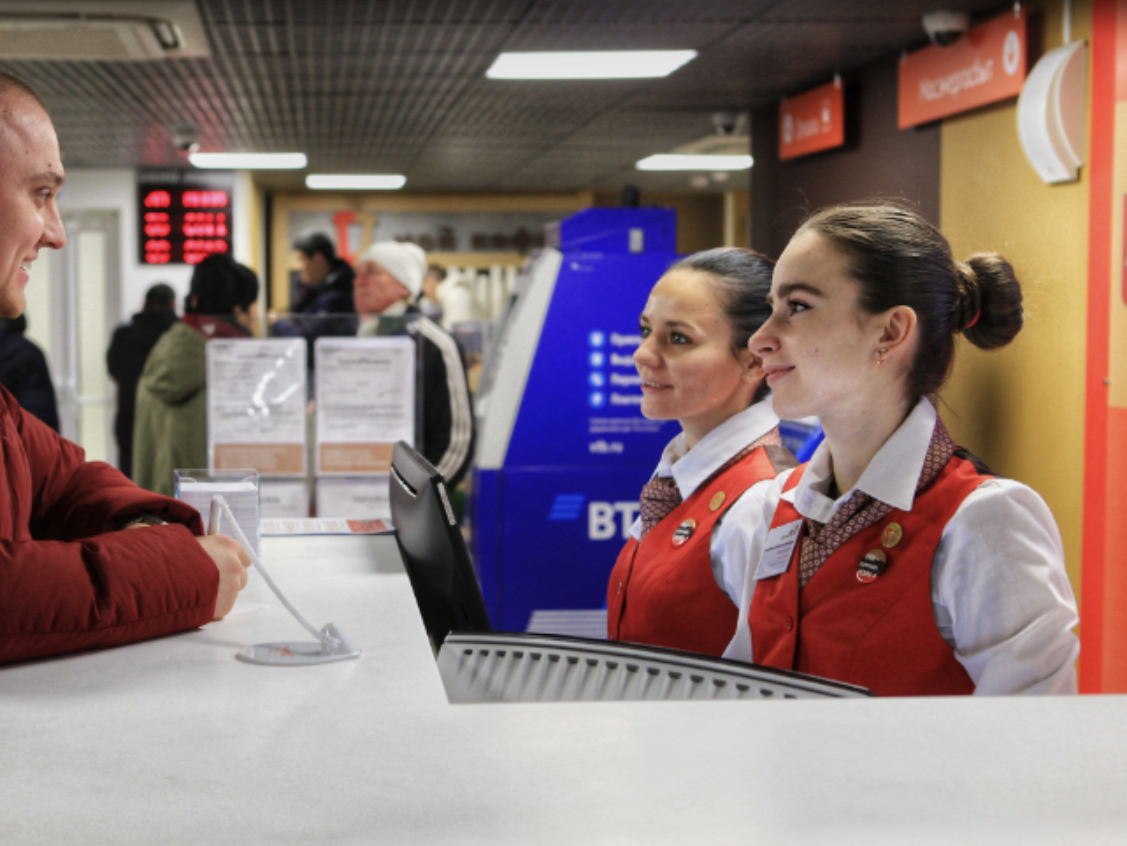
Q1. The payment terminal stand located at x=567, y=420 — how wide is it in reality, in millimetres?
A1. It's about 525 mm across.

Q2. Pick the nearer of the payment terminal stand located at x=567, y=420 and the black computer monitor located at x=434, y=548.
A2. Going with the black computer monitor.

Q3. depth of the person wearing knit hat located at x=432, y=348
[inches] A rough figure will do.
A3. Close to 170 in.

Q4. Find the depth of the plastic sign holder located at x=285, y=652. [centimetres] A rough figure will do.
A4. The camera is 203 cm from the plastic sign holder located at x=285, y=652.

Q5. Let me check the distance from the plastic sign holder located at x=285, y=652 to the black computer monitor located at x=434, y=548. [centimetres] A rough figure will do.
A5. Around 32 cm.

